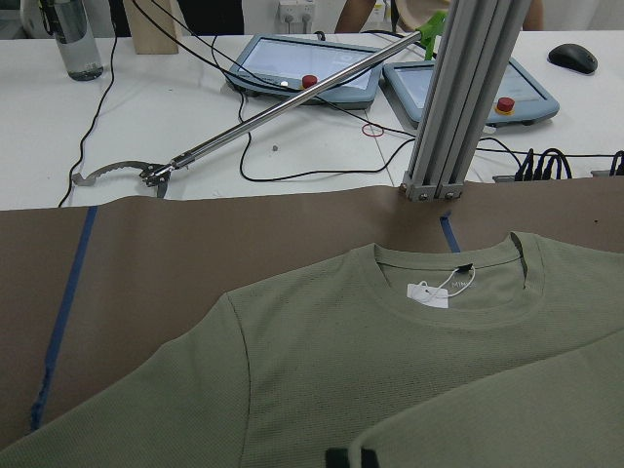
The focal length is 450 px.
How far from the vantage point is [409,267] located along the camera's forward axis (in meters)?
0.472

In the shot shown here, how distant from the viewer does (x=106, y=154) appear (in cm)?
74.4

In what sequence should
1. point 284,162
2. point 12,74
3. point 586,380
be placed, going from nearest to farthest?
point 586,380 < point 284,162 < point 12,74

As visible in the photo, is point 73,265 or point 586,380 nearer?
point 586,380

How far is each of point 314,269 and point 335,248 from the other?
1.55 inches

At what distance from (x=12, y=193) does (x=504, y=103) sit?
2.723 ft

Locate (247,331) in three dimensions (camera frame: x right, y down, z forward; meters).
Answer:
(-0.060, 0.090, 0.413)

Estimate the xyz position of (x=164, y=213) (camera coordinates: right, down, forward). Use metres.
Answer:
(-0.169, -0.022, 0.512)

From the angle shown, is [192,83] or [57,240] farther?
[192,83]

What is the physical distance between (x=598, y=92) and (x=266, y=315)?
36.46 inches

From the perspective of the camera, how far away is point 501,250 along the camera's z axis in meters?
0.496

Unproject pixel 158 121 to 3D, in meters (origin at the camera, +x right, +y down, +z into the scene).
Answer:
(-0.280, -0.201, 0.816)

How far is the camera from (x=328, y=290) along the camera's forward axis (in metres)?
0.448

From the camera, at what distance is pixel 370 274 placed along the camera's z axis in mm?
462

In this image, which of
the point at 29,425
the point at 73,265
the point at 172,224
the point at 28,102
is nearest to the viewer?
the point at 29,425

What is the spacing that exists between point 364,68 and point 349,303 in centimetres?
58.5

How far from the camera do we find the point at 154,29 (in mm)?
941

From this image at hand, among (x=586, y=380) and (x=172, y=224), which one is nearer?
(x=586, y=380)

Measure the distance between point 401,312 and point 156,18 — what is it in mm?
822

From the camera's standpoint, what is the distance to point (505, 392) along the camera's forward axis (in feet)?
1.241

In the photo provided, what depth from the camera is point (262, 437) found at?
1.141 feet

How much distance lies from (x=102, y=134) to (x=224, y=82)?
0.881ft

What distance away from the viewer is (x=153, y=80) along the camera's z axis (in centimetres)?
91.1
